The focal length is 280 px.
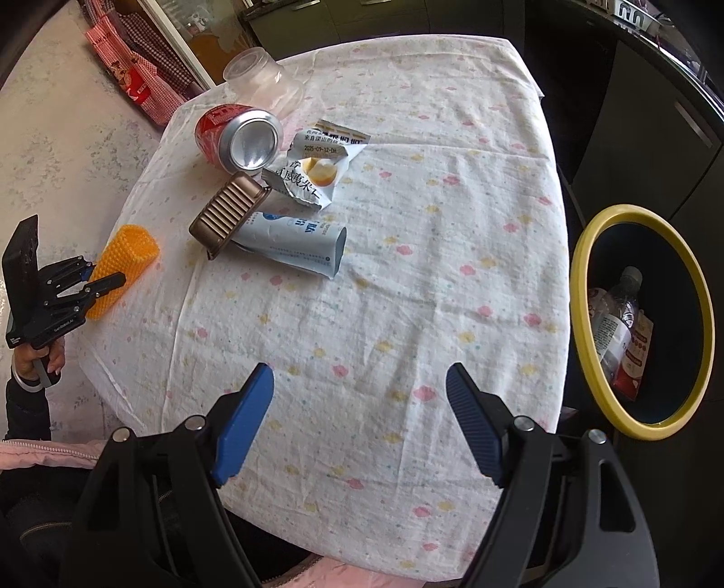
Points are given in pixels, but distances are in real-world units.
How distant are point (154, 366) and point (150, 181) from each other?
0.320 m

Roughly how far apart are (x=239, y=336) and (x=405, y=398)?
119 mm

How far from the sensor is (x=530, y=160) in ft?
0.546

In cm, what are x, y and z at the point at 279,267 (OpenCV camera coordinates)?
(-5.6, -2.1, 19.1)

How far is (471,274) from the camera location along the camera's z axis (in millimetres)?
154

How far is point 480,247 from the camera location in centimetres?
15.8

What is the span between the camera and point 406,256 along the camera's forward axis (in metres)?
0.168

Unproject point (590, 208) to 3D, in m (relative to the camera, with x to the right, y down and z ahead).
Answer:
(0.792, -0.303, 0.668)

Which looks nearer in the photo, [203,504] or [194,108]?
[203,504]

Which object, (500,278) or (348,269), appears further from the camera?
(348,269)

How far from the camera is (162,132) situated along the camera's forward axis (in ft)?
2.680

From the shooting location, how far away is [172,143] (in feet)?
1.174

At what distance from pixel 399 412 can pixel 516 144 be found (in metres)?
0.218

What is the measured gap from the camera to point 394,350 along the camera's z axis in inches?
5.97

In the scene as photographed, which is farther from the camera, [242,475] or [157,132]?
[157,132]

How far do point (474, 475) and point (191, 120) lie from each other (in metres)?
0.606

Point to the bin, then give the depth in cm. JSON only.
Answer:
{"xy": [584, 290], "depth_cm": 16.9}

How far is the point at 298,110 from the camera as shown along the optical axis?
0.263 m
